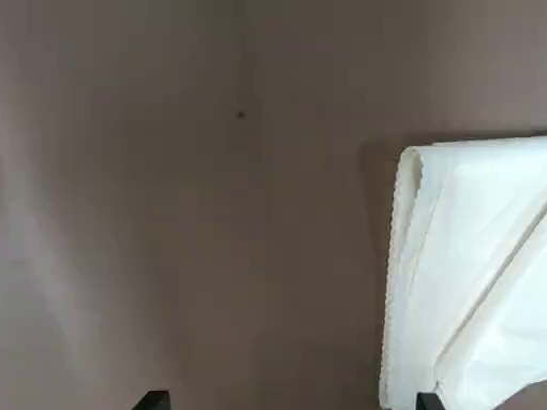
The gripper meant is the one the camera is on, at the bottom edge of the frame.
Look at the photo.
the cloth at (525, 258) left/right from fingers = right 0.176 metres
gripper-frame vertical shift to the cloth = up 0.031 metres
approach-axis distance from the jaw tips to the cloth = 0.195 metres
